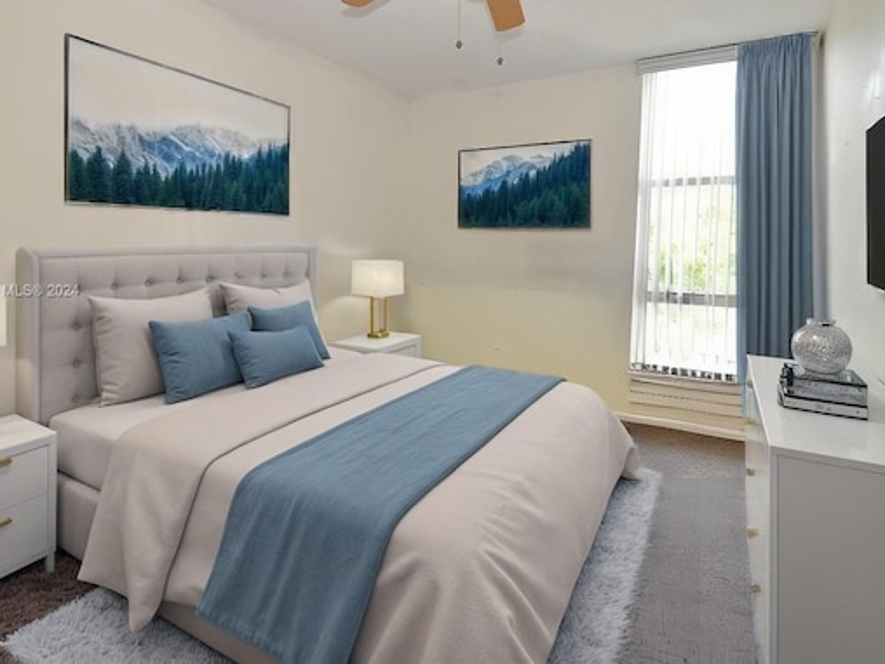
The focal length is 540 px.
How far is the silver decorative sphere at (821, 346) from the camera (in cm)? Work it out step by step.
Endpoints: (790, 347), (852, 347)
Physical span ≈ 20.8 cm
Span in pixels = 852 - 790 = 62 px
Distance from the camera = focal length * physical span / span in pixels = 540 * 20.8 / 62 = 181.2 cm
